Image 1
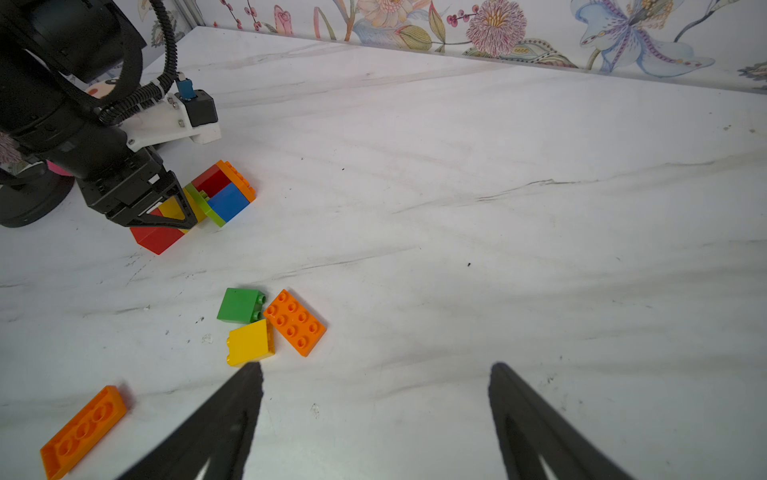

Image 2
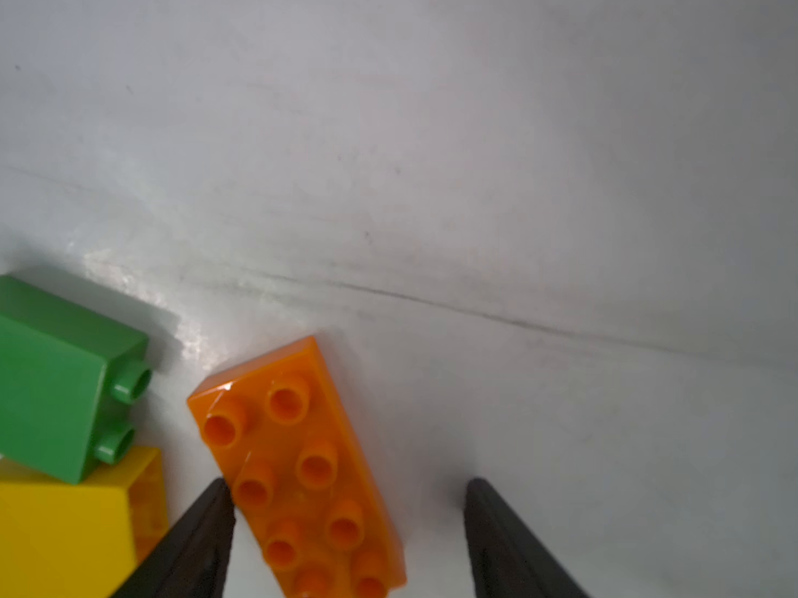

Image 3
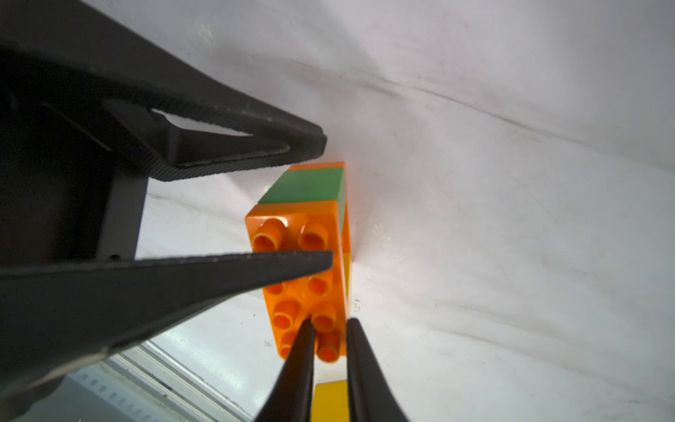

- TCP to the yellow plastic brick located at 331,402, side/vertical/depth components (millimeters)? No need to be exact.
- 0mm right, 131mm down and 40mm forward
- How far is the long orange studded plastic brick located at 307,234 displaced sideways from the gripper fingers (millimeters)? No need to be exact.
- 8mm left
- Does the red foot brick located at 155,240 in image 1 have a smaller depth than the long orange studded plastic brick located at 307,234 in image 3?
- no
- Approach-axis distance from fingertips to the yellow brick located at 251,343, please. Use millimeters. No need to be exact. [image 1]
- approx. 127mm
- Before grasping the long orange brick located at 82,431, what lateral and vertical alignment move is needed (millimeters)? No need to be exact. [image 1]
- 276mm left and 183mm down
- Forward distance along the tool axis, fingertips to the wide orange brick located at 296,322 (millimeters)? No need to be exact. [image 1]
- approx. 143mm
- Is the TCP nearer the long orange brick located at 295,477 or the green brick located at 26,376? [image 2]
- the long orange brick
